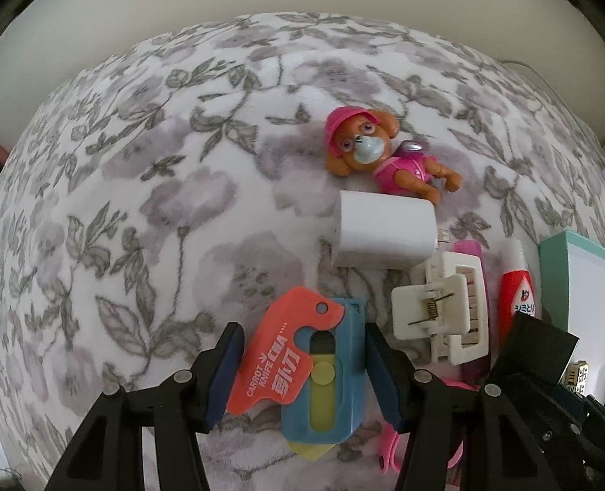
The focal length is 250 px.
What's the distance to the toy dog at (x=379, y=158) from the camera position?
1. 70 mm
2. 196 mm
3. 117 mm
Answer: 3. 117 mm
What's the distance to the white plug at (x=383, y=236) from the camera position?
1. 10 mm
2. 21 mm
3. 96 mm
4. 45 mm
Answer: 3. 96 mm
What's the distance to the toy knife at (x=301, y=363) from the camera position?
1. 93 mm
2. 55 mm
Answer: 1. 93 mm
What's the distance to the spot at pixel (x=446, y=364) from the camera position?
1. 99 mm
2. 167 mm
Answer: 1. 99 mm
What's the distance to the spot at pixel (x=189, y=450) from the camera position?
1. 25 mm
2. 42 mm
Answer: 2. 42 mm
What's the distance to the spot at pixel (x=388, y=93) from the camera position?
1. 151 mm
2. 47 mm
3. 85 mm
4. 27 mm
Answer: 1. 151 mm
